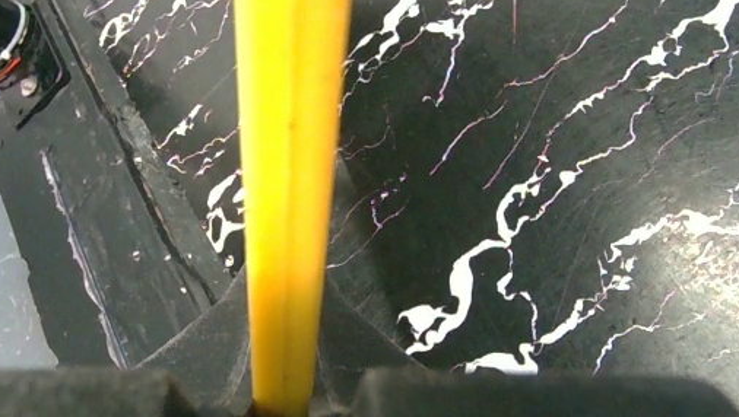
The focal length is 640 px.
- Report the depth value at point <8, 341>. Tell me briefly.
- Point <8, 341> has a depth from the camera of 0.450 m.
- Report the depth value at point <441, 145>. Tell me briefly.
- Point <441, 145> has a depth from the camera of 0.341 m.
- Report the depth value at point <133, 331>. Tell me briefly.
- Point <133, 331> has a depth from the camera of 0.401 m.
